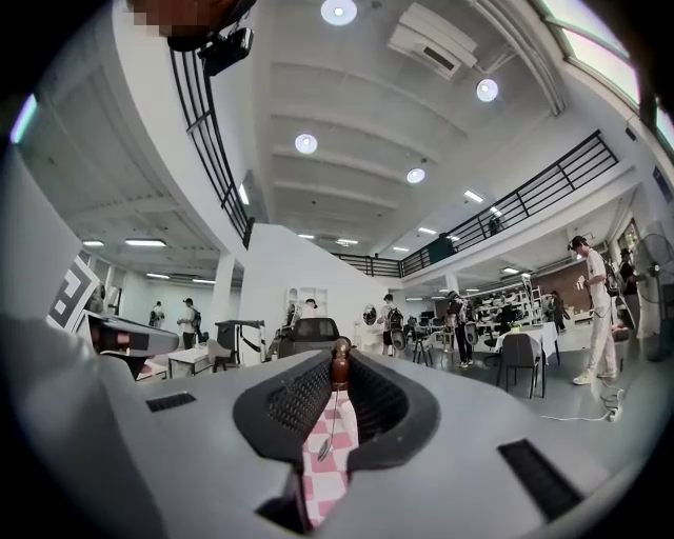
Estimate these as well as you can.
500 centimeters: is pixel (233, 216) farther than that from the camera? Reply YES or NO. NO.
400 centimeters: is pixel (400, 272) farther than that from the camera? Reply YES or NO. YES.
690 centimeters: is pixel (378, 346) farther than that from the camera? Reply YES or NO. NO.
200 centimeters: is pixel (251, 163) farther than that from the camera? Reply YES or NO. YES.
